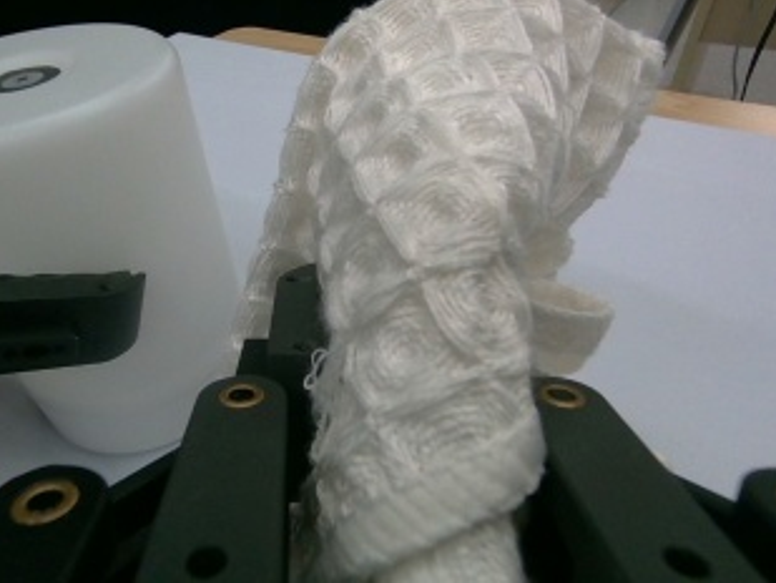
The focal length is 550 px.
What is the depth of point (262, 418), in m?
0.07
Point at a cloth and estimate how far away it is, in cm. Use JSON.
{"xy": [445, 292], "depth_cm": 6.2}
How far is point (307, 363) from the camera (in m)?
0.09
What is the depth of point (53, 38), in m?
0.16
